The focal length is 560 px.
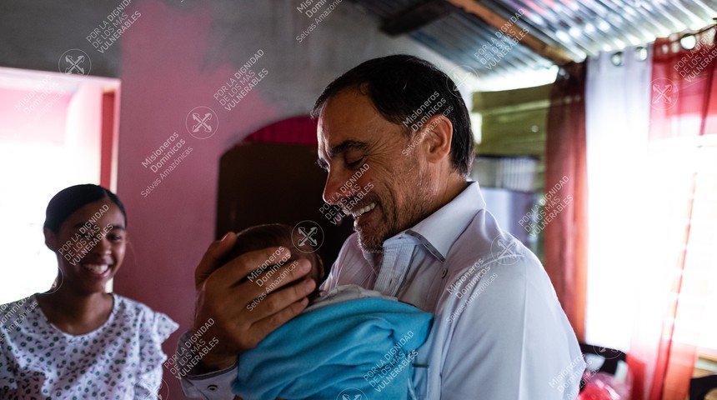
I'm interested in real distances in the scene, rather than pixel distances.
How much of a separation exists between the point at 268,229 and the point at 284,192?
2729mm

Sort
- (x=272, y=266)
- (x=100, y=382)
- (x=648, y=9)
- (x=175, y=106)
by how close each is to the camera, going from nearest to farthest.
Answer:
(x=272, y=266) → (x=100, y=382) → (x=648, y=9) → (x=175, y=106)

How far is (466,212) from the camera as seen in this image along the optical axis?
3.76 feet

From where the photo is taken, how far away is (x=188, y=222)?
3.70 metres

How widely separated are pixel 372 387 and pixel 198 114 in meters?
3.06

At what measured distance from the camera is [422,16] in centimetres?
402

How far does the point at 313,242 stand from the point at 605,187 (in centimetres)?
266

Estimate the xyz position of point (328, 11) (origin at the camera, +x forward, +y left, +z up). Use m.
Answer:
(4.23, 0.22, 1.42)

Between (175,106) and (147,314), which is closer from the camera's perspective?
(147,314)

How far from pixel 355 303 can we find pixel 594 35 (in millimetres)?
3091

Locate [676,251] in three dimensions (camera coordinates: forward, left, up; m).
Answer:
(3.08, -1.73, -0.28)

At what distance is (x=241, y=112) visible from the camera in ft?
12.6

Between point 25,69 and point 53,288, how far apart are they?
61.0 inches

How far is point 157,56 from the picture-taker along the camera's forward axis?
3.57 m

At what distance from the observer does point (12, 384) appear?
2.04m

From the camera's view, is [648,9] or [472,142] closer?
[472,142]

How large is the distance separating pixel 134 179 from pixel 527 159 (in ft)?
8.92

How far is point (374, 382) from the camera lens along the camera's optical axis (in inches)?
38.2

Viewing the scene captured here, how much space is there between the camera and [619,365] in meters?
3.31

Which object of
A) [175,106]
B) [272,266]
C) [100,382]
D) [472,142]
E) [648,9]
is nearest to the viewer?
[272,266]

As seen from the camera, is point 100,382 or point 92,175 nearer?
point 100,382

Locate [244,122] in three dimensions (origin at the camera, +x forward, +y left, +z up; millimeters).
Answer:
(3861, 779, 528)

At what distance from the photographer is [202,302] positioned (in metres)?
1.03
